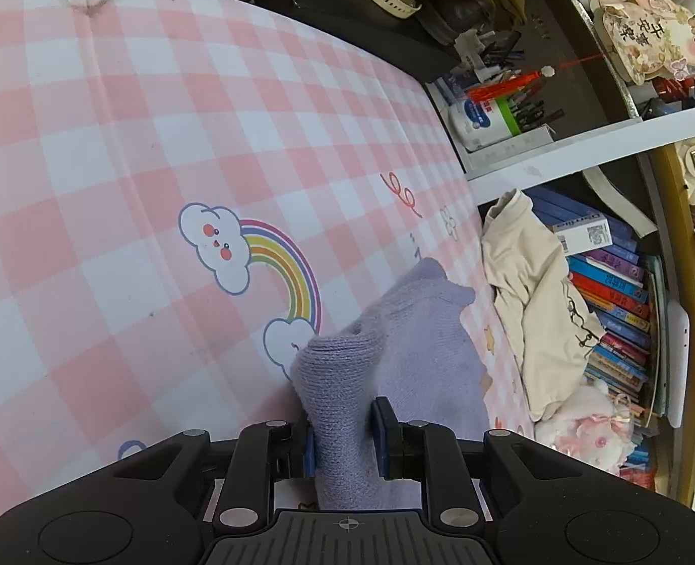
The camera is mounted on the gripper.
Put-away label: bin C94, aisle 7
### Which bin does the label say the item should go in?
Bin C94

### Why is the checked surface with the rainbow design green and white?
It's pink and white, not green.

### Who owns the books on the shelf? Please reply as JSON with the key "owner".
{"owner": "can't tell from the photo"}

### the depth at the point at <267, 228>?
17.0 cm.

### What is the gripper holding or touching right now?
It is gripping a light purple, knitted-looking piece of fabric.

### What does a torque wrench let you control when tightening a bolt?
How much torque is applied

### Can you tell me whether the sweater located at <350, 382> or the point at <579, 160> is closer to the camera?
The sweater located at <350, 382> is closest.

